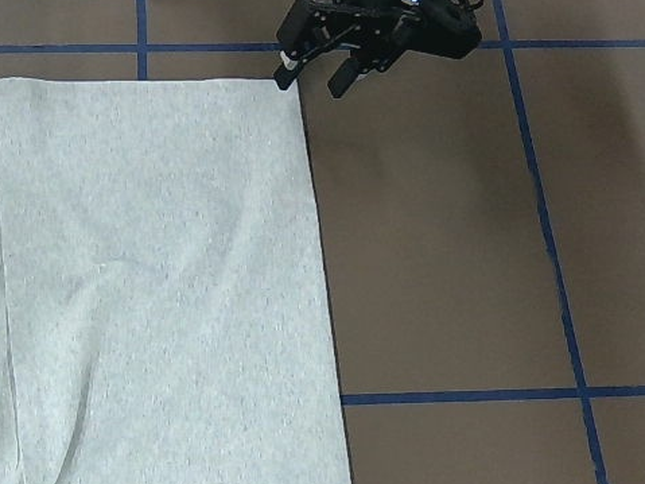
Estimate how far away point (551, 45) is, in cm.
102.6
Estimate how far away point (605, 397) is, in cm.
85.4
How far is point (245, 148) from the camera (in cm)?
94.1
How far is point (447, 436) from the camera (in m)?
0.836
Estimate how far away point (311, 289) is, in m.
0.874
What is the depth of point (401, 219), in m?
0.926
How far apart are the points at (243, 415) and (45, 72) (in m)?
0.423
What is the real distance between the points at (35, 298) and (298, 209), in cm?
26.7
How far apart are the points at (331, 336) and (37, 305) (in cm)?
27.6
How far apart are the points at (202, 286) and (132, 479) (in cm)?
19.4
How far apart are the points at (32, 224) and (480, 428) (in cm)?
45.8
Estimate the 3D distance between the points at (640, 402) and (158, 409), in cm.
44.2
